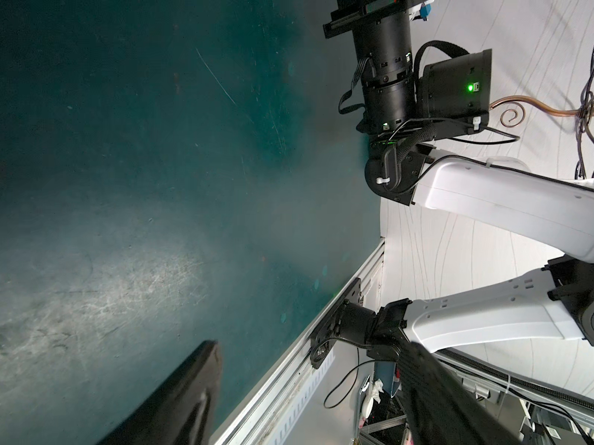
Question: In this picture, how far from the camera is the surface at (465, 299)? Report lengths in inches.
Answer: That's 14.0 in.

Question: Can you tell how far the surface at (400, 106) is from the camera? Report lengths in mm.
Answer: Depth: 248 mm.

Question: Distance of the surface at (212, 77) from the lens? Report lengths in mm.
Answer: Estimated at 196 mm.

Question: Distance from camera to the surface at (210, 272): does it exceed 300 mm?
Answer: Nope.

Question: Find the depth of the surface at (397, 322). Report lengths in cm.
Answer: The camera is 41.1 cm from the surface at (397, 322).

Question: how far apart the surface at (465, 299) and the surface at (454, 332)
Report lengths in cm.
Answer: Around 4.7 cm, point to point.

